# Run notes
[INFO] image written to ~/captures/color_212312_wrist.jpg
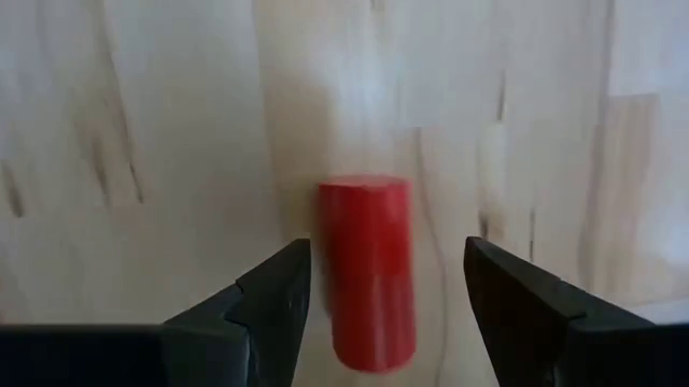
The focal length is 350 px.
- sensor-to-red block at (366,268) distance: 11 cm
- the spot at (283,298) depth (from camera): 8 cm
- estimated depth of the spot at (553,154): 14 cm
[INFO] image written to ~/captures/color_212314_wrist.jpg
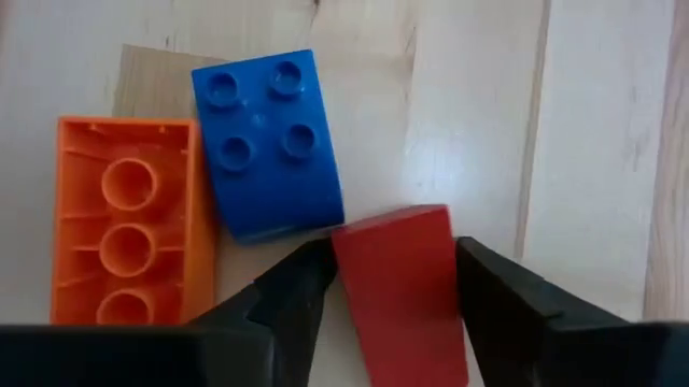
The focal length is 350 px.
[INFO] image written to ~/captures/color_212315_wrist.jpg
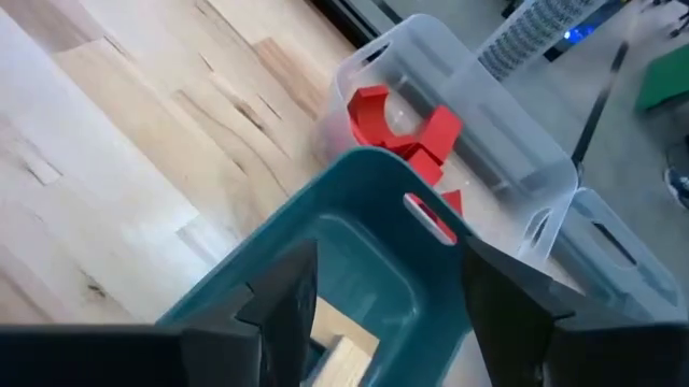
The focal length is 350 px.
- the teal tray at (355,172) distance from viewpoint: 23 cm
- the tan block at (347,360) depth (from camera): 21 cm
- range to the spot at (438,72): 32 cm
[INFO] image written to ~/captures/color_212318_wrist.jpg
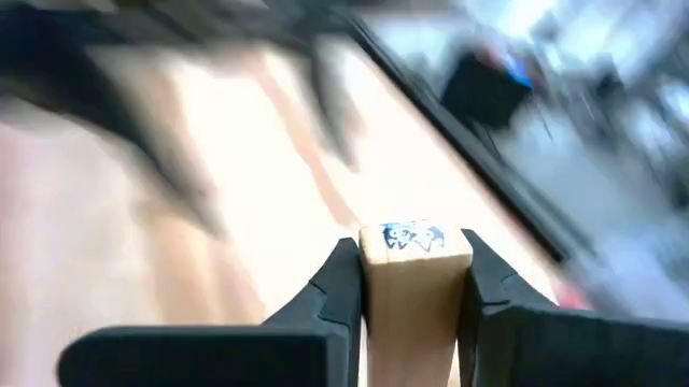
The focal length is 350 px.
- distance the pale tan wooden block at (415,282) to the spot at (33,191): 40 cm
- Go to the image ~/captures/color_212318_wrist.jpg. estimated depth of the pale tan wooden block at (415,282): 8 cm
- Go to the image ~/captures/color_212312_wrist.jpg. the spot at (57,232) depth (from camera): 11 cm
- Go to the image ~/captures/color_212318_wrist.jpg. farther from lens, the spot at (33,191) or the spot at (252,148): the spot at (252,148)
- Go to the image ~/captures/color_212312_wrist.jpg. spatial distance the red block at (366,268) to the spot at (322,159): 4 cm
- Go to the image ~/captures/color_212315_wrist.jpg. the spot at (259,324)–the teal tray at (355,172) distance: 17 cm
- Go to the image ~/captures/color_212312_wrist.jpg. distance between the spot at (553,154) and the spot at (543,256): 4 cm
